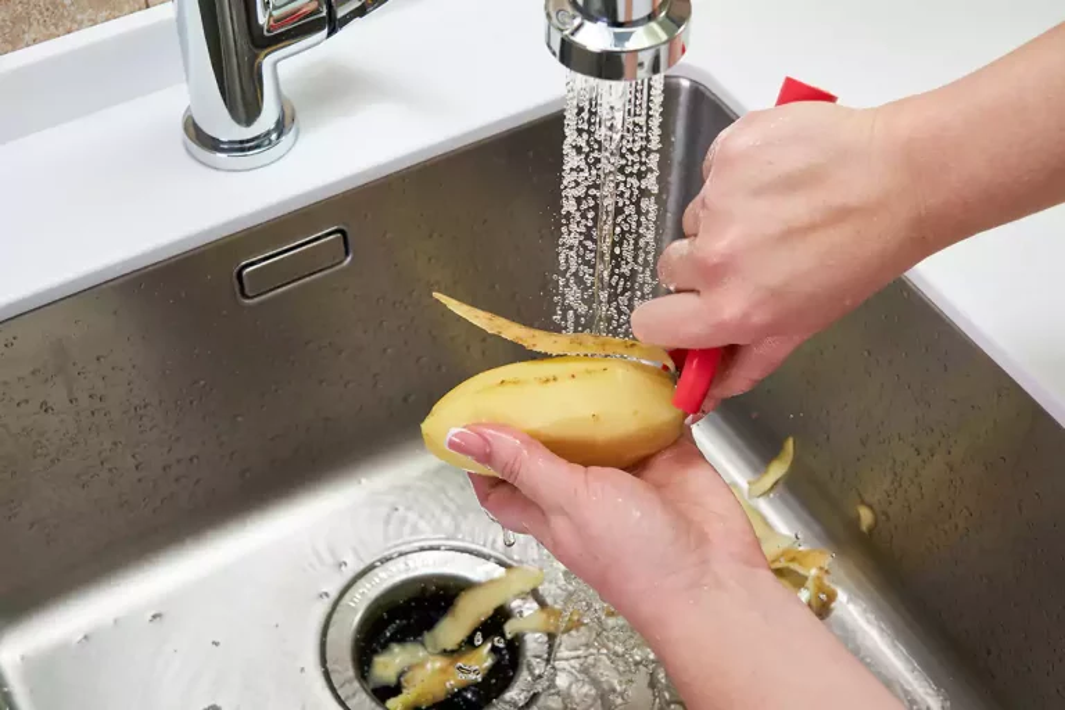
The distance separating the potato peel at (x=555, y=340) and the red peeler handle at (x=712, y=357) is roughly 7 centimeters.
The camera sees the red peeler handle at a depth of 71 centimeters.
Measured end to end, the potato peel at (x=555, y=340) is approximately 11 centimeters.
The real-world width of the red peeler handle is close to 2 centimeters.
